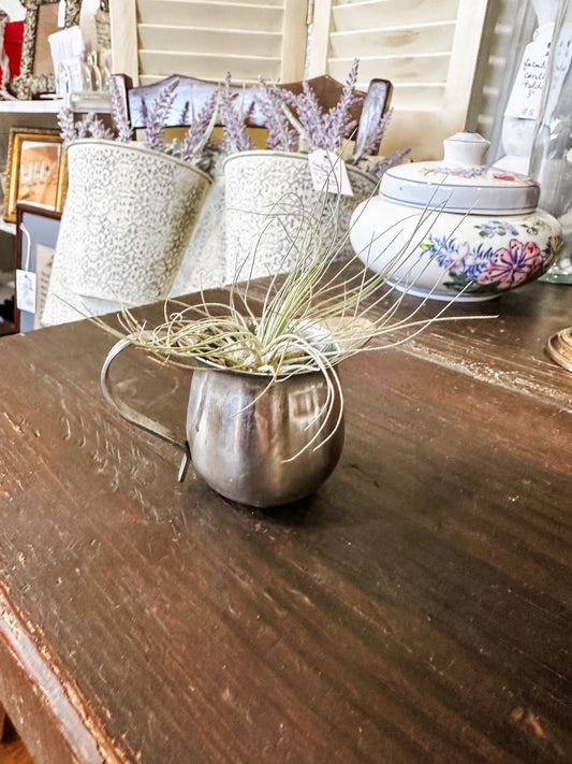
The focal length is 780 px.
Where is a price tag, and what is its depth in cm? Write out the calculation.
Location: (530, 76)
Edge pixels: (518, 117), (546, 24)
Size in the image = sqrt((546 - 518)^2 + (117 - 24)^2) = 97 px
Physical size: about 8.8 cm
Depth = focal length * physical size / size in the image = 780 * 8.8 / 97 = 70.8 cm
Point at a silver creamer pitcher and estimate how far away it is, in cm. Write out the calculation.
Location: (253, 432)
Edge pixels: (107, 400), (339, 449)
Size in the image = sqrt((339 - 107)^2 + (449 - 400)^2) = 237 px
Physical size: about 9.7 cm
Depth = focal length * physical size / size in the image = 780 * 9.7 / 237 = 31.9 cm
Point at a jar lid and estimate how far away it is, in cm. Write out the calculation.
Location: (460, 182)
Edge pixels: (383, 175), (539, 188)
Size in the image = sqrt((539 - 383)^2 + (188 - 175)^2) = 157 px
Physical size: about 10.2 cm
Depth = focal length * physical size / size in the image = 780 * 10.2 / 157 = 50.7 cm
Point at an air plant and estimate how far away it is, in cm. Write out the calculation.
Location: (290, 316)
Edge pixels: (106, 329), (444, 306)
Size in the image = sqrt((444 - 106)^2 + (329 - 306)^2) = 339 px
Physical size: about 14.6 cm
Depth = focal length * physical size / size in the image = 780 * 14.6 / 339 = 33.6 cm
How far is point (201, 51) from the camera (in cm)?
91.8
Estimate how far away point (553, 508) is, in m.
0.347
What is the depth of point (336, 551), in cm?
31.7
